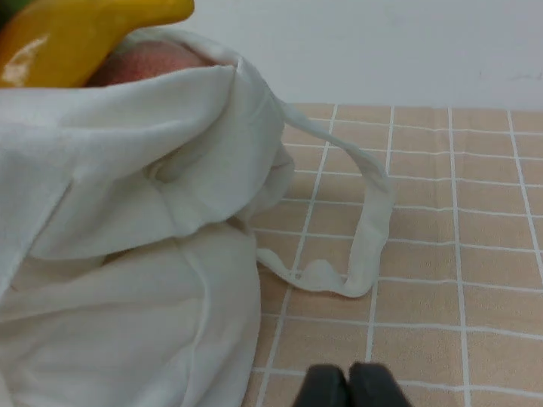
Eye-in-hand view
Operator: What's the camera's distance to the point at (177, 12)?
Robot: 27.4 cm
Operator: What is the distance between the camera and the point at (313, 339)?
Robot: 34.9 cm
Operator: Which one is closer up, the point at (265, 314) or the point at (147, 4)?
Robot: the point at (147, 4)
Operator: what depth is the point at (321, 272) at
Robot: 38.8 cm
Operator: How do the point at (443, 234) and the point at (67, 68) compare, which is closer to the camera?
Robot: the point at (67, 68)
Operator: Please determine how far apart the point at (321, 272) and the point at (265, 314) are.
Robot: 4.3 cm
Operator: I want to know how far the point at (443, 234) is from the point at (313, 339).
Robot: 12.7 cm
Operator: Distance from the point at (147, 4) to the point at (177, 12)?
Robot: 1.2 cm
